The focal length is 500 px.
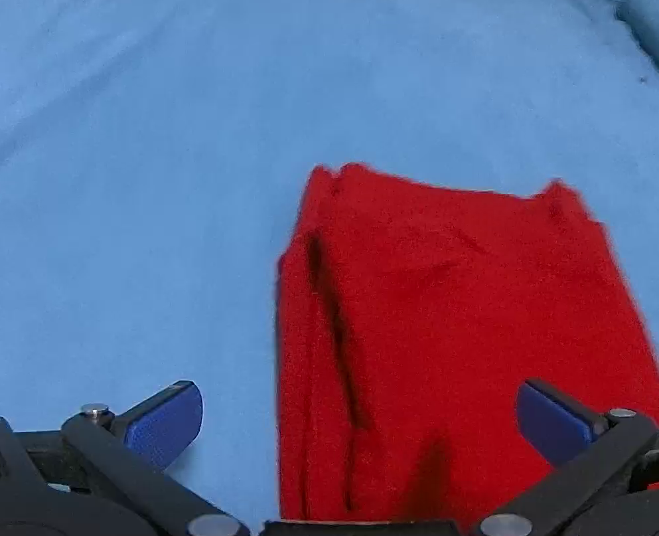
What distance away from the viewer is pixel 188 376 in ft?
0.69

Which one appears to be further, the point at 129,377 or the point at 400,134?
the point at 400,134

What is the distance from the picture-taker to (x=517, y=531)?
58 millimetres

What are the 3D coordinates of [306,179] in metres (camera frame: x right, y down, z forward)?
(-0.015, -0.055, 0.307)

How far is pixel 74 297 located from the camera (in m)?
0.22

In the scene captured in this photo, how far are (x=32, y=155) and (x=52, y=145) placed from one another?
0.047ft

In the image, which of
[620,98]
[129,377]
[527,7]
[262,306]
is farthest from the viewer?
[527,7]

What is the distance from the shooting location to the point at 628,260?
351 mm

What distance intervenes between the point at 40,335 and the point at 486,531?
20.8 centimetres

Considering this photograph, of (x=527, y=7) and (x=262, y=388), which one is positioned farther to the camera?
(x=527, y=7)

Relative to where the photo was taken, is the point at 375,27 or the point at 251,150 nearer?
the point at 251,150

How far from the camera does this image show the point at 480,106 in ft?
1.42

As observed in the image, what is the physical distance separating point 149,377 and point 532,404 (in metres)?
0.16

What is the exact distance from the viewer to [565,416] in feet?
0.35

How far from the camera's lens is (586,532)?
0.06 meters

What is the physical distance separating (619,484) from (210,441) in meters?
0.17

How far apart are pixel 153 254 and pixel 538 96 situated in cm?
44.4

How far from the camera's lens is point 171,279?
9.40 inches

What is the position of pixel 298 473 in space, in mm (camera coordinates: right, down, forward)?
(-13, 82, 189)

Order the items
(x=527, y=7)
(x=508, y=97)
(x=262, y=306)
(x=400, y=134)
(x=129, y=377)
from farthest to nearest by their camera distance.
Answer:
(x=527, y=7)
(x=508, y=97)
(x=400, y=134)
(x=262, y=306)
(x=129, y=377)

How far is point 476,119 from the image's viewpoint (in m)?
0.42

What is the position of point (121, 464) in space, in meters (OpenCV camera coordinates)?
(-0.038, 0.035, 0.078)

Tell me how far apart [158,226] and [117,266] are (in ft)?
0.11
